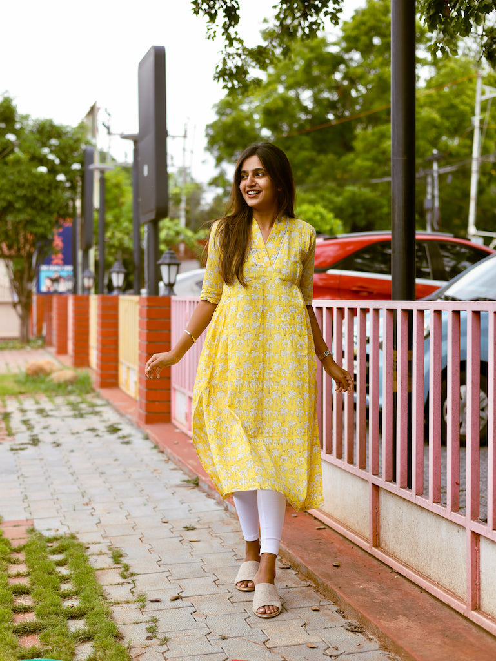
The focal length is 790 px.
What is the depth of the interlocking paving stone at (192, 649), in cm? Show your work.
Edges: (160, 648), (221, 648)
Actual size: about 22.8 cm
Size in the image = 221 - 160 = 61 px
Depth = focal length * actual size / size in the image = 790 * 22.8 / 61 = 295.3 cm
